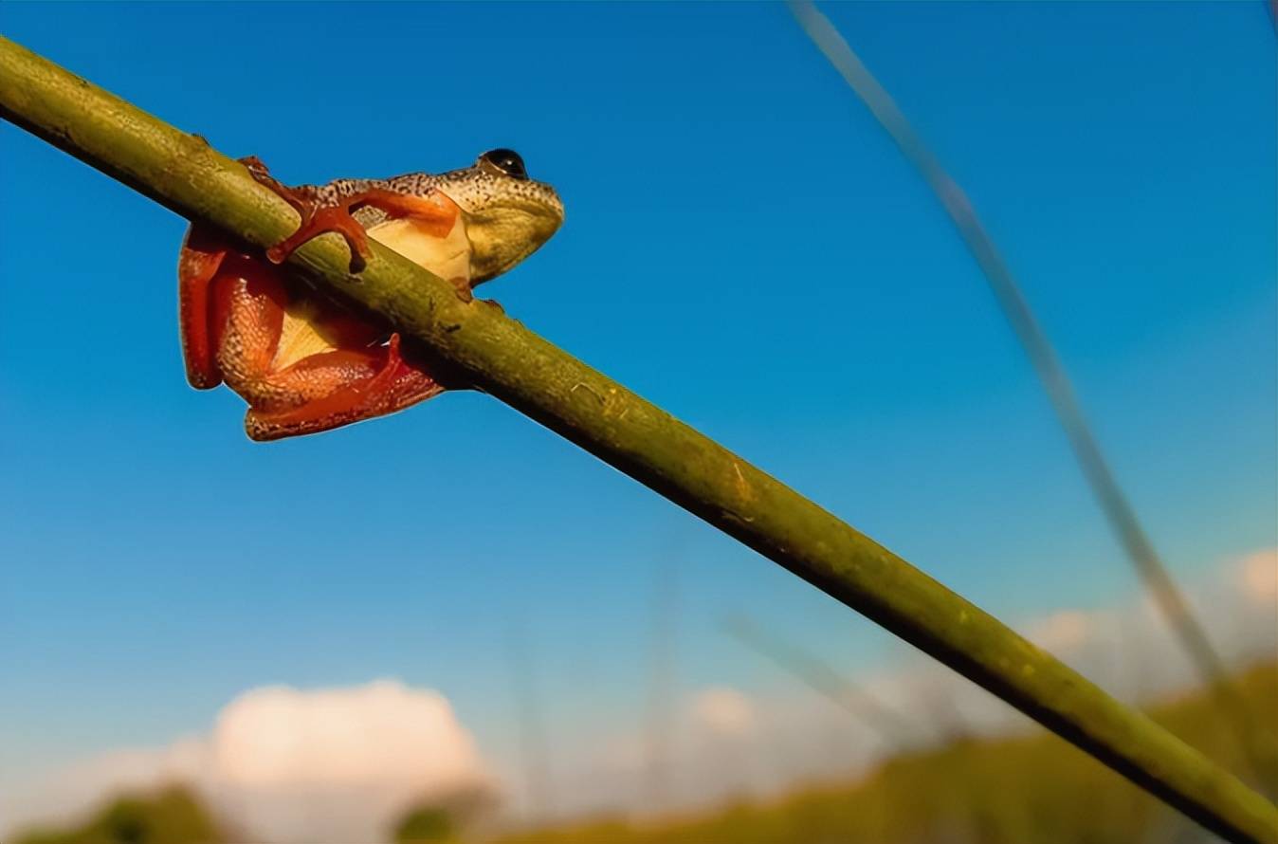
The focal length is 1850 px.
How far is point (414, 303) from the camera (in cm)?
9.1
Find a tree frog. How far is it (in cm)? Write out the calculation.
Pixel: (331, 338)
Edges: (190, 380), (546, 184)
Apparent size = √((546 − 190)² + (380 − 184)²) = 406 px
Physical size ≈ 2.7 cm
Distance = focal length × physical size ÷ apparent size = 1850 × 2.7 ÷ 406 = 12.3 cm
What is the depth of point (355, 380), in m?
0.12
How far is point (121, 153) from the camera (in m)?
0.09
